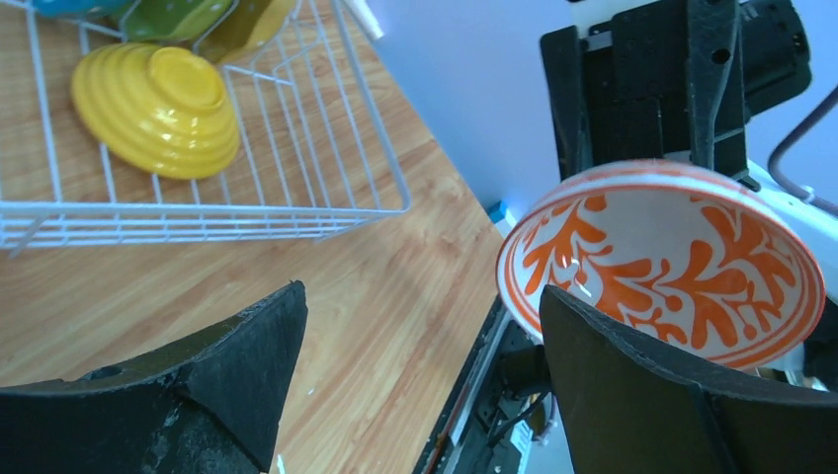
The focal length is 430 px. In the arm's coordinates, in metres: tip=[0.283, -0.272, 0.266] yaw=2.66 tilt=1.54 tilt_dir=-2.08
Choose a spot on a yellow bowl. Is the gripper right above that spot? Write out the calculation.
Yellow bowl: pixel (149, 91)
Going straight down, the gripper lands at: (174, 422)
Error right in the image ≈ -0.111 m
Error up in the image ≈ 0.198 m
Image right, in the arm's axes = (cos(yaw), sin(yaw)) = (cos(2.66), sin(2.66)) = (-0.886, 0.463)
Image up, in the arm's axes = (-sin(yaw), cos(yaw)) = (-0.463, -0.886)
Move = error right · image right + error up · image up = -0.111 · (-0.886, 0.463) + 0.198 · (-0.463, -0.886) = (0.007, -0.227) m
New position = tip + move = (0.283, -0.272) + (0.007, -0.227) = (0.290, -0.499) m
Distance to move = √(0.007² + (-0.227)²) = 0.227 m
Lined up (within 0.02 m)? 0.227 ≥ 0.02, so no
